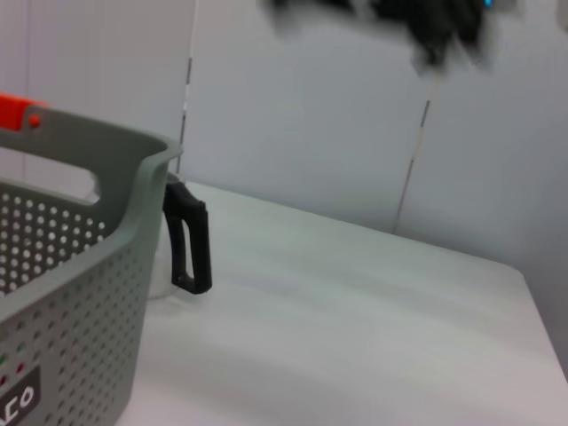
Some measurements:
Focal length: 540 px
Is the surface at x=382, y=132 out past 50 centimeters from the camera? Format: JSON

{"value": true}

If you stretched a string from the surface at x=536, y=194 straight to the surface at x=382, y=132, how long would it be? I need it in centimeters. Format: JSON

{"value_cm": 25}

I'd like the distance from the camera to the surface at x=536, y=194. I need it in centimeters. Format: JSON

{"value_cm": 85}

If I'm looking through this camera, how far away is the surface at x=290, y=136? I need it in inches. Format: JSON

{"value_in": 36}

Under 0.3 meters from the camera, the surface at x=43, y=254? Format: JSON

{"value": false}

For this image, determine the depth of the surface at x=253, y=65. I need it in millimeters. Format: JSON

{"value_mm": 882}

